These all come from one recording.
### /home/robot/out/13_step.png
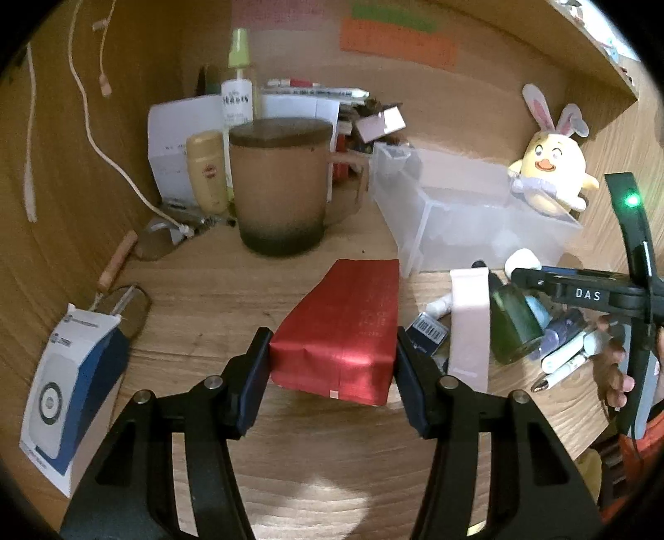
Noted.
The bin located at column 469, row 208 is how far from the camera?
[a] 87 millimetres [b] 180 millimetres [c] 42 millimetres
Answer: b
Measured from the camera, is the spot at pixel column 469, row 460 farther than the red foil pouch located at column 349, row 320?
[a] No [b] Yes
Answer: a
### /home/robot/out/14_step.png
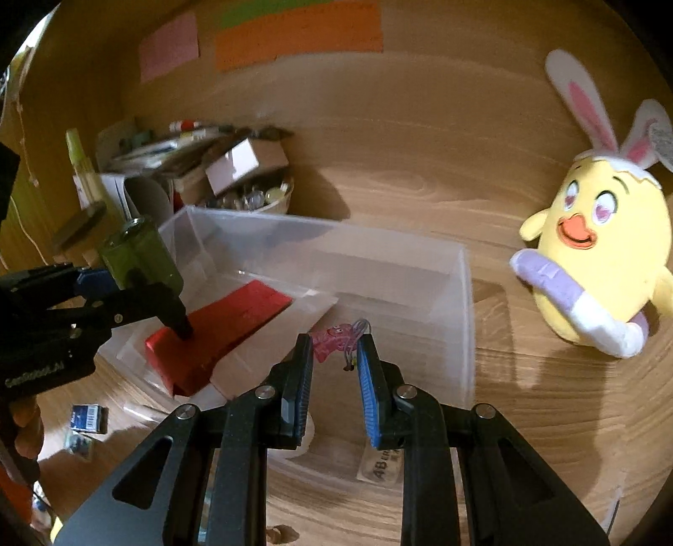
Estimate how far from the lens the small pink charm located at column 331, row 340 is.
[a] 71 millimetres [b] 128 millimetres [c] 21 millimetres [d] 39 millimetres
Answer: b
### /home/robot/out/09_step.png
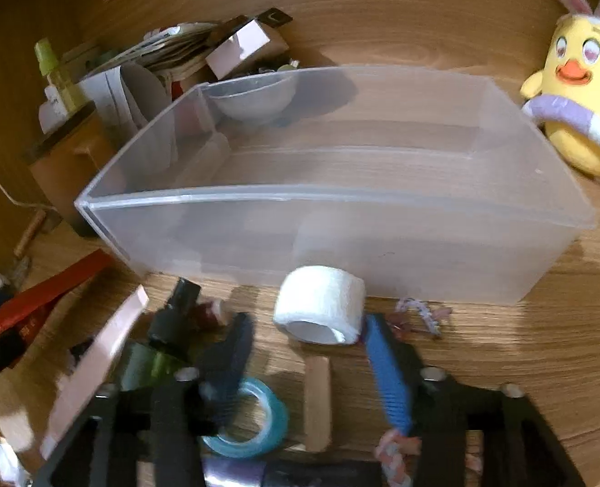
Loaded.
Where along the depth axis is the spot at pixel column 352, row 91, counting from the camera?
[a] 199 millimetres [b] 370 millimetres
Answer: a
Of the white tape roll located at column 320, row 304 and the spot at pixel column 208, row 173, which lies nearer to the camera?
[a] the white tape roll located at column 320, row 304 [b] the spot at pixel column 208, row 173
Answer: a
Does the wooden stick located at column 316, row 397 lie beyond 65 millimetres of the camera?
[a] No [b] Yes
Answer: b
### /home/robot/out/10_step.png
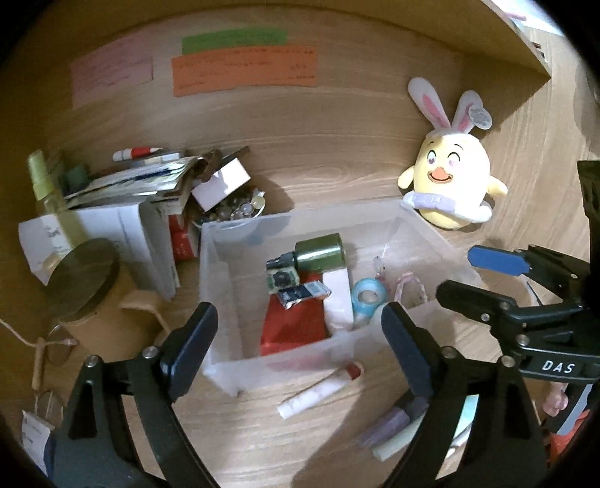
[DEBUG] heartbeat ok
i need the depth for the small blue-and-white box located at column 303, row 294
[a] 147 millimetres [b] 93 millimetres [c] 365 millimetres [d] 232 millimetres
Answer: d
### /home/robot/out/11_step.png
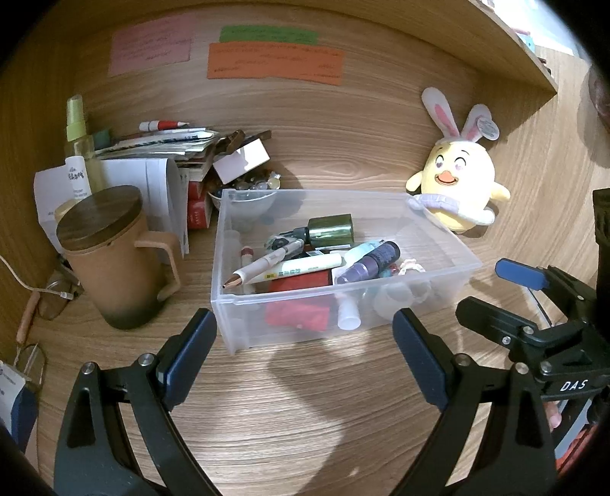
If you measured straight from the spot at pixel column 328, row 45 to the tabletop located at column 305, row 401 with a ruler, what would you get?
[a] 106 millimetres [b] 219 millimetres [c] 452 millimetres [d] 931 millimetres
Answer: c
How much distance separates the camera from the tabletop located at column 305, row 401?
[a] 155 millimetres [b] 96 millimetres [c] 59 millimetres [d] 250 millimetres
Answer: a
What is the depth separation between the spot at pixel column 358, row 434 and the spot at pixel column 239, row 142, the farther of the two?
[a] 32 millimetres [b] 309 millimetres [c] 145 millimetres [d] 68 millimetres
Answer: c
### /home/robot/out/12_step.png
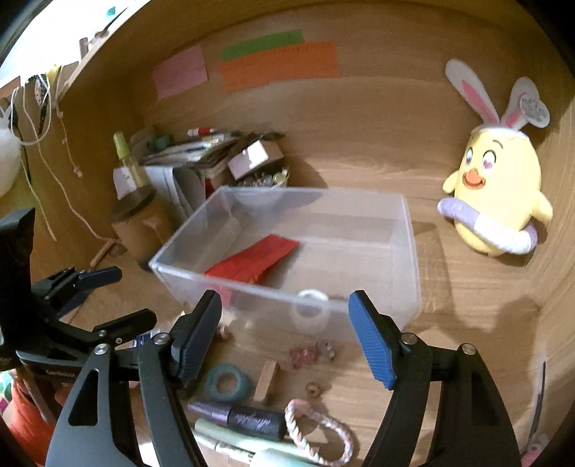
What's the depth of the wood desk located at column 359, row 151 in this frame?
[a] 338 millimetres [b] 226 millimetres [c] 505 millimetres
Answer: a
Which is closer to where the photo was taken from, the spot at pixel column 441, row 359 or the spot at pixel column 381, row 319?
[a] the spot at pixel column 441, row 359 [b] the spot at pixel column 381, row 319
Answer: a
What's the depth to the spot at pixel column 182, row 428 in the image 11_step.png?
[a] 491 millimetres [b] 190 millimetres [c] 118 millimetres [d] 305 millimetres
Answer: c
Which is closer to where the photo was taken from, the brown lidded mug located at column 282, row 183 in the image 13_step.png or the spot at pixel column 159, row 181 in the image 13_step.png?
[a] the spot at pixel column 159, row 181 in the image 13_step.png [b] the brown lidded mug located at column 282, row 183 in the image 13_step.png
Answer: b
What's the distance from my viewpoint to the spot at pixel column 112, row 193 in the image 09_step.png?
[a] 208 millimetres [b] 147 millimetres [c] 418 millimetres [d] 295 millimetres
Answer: b
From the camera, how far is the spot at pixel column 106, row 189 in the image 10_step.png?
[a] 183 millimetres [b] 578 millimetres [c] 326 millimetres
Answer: a
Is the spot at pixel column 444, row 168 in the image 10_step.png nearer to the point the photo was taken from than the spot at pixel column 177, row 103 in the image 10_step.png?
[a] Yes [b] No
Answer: b
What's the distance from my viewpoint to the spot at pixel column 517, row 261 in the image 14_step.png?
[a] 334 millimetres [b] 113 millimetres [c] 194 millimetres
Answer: c
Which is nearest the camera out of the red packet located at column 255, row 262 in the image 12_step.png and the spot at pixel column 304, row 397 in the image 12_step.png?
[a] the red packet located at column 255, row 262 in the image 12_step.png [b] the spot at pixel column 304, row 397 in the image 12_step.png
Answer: b
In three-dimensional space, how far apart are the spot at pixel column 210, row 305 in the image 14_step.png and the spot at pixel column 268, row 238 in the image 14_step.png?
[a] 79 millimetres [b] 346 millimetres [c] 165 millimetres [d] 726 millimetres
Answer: a
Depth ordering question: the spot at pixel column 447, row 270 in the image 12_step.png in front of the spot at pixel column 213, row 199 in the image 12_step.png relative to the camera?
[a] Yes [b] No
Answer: a
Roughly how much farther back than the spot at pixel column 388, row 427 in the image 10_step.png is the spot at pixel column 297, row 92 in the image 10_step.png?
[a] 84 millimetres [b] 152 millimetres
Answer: b
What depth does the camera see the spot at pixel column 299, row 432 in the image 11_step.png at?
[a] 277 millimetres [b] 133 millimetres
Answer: b
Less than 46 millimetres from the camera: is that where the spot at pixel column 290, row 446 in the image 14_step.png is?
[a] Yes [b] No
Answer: b
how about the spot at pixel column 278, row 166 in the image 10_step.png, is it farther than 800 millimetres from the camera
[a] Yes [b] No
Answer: b
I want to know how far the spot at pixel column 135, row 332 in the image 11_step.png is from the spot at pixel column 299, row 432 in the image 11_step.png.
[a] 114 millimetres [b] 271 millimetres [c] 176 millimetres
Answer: c
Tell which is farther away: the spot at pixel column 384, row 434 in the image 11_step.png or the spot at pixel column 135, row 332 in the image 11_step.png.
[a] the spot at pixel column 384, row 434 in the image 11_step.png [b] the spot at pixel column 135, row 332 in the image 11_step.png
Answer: b
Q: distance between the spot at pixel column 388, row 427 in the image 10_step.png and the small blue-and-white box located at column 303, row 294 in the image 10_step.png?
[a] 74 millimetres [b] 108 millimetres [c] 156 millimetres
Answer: c
